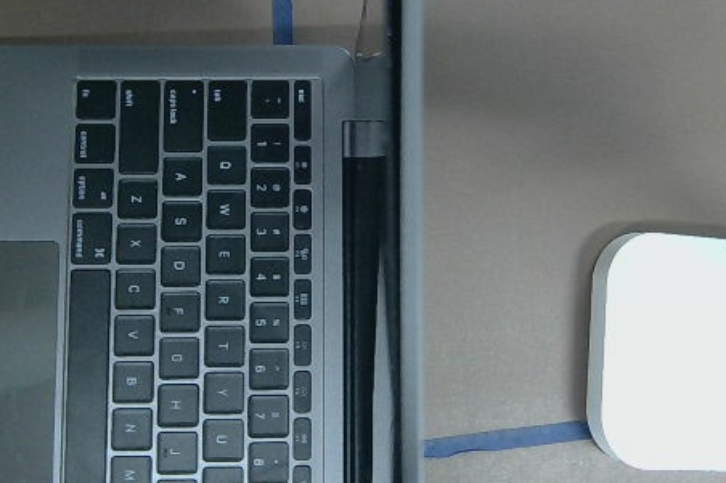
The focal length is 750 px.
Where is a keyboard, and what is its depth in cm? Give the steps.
Location: (191, 467)
Opposite edges: (67, 325), (319, 326)
Span in pixels = √((319 - 67)² + (326 - 325)²) = 252 px
Physical span ≈ 11.1 cm
Distance from the camera = focal length × physical span / span in pixels = 750 × 11.1 / 252 = 33.0 cm
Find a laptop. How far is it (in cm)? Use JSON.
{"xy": [134, 260], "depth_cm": 33.3}
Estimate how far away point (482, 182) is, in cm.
38.1
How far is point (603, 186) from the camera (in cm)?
39.7
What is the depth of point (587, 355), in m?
0.387
